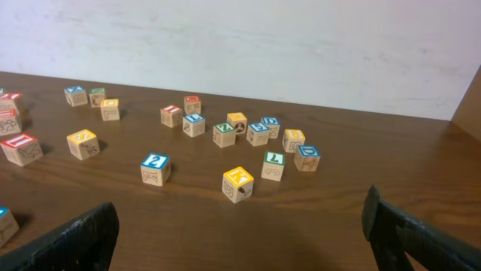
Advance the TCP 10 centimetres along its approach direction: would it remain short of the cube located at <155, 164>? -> yep
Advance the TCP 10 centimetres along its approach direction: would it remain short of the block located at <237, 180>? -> yep
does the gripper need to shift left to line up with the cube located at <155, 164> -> yep
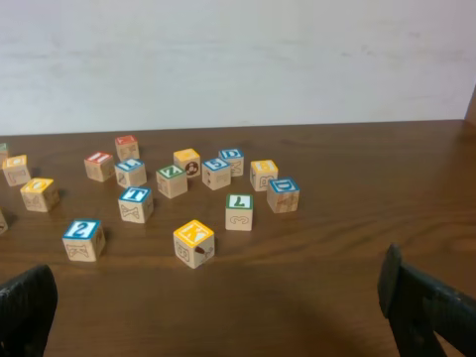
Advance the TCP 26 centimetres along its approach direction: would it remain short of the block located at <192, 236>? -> nope
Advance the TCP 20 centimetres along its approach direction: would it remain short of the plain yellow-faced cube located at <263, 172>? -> yep
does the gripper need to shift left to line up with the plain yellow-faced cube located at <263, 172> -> nope
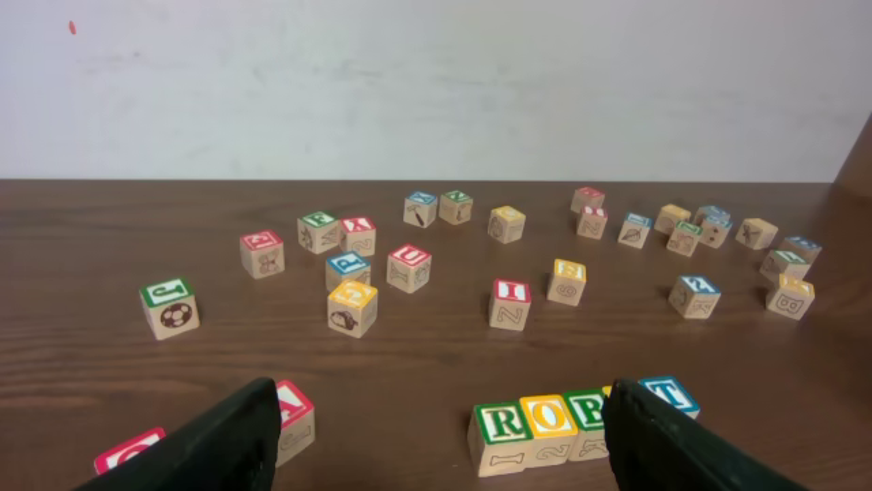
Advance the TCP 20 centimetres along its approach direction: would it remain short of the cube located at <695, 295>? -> yep
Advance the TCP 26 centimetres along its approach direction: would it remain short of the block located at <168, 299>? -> nope
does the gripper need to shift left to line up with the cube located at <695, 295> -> nope
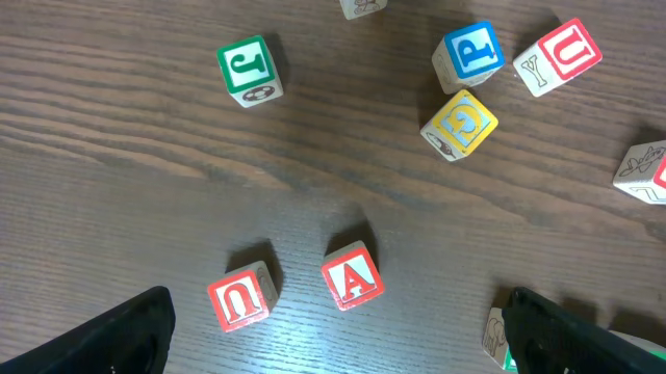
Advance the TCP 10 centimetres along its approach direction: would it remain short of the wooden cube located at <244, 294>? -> nope
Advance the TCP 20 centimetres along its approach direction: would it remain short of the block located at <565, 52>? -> nope
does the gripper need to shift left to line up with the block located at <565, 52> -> nope
